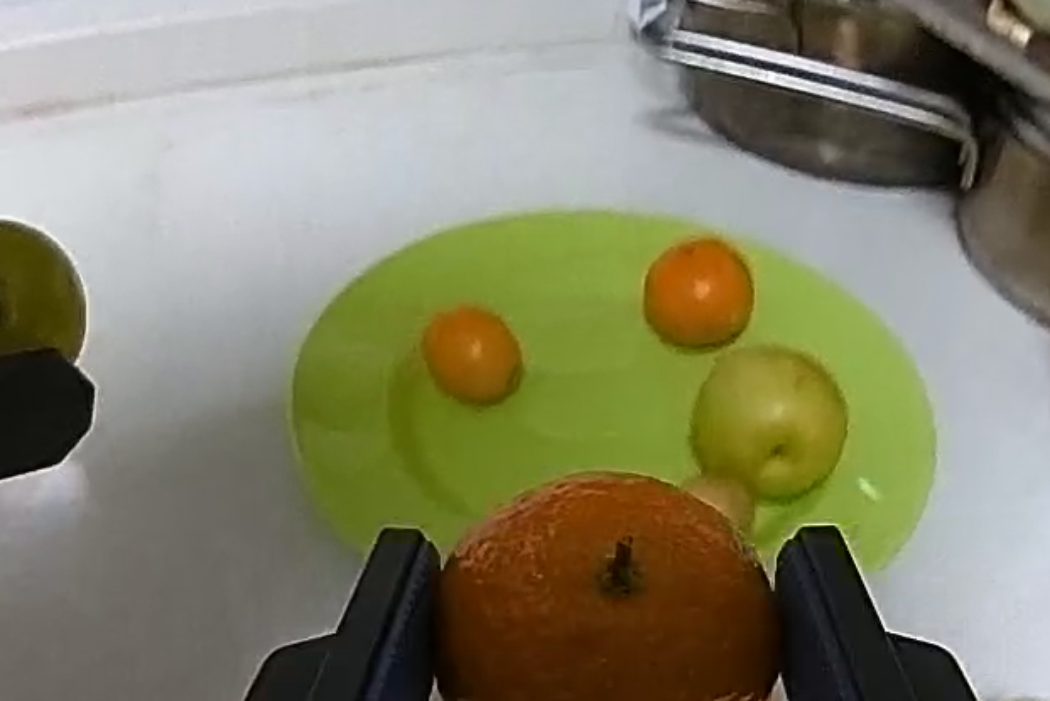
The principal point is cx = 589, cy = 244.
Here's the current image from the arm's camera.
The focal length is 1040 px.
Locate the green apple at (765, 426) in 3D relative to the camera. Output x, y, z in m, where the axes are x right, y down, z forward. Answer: [0.047, 0.046, 0.310]
